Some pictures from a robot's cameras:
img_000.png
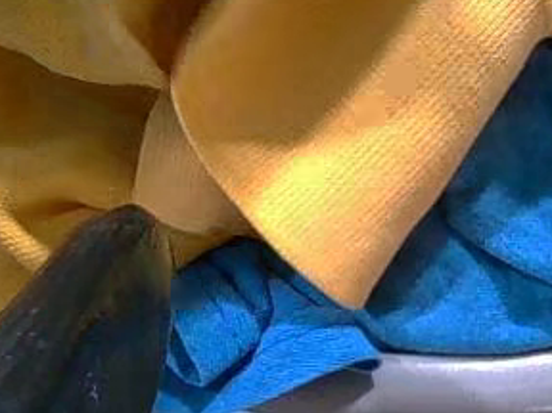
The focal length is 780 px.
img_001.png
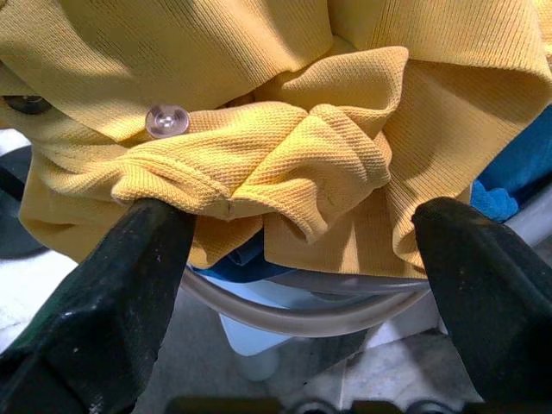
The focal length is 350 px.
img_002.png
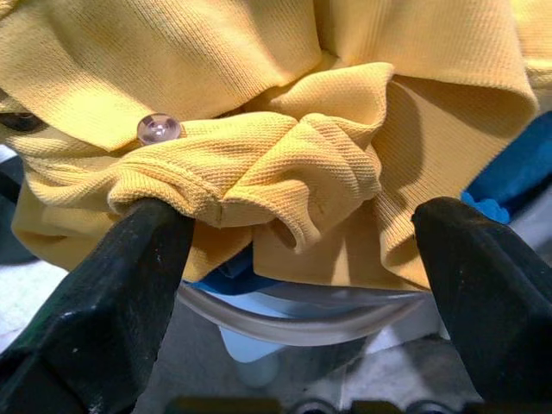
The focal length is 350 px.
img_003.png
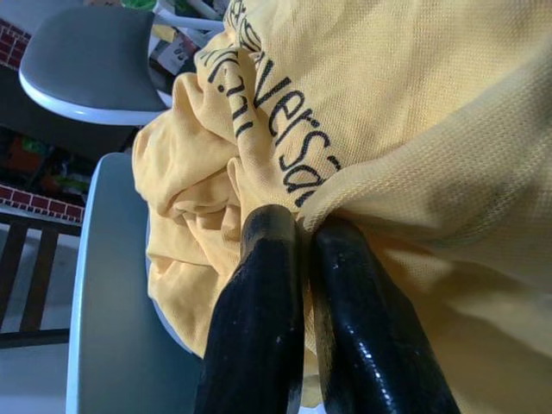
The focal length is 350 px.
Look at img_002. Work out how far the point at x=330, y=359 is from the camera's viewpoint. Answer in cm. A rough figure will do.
Seen from the camera, the point at x=330, y=359 lies at a depth of 68 cm.
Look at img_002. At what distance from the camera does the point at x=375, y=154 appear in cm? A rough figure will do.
The point at x=375, y=154 is at a depth of 11 cm.
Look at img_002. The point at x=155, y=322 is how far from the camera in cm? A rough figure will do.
The point at x=155, y=322 sits 7 cm from the camera.
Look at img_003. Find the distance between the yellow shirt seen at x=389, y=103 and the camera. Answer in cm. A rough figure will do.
The distance from the camera to the yellow shirt seen at x=389, y=103 is 11 cm.
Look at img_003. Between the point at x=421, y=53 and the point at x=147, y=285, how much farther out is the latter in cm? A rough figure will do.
The extra depth of the point at x=147, y=285 over the point at x=421, y=53 is 28 cm.
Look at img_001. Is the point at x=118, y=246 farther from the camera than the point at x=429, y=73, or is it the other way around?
Of the point at x=118, y=246 and the point at x=429, y=73, the more remote from the camera is the point at x=429, y=73.
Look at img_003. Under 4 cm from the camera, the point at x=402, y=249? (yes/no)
no
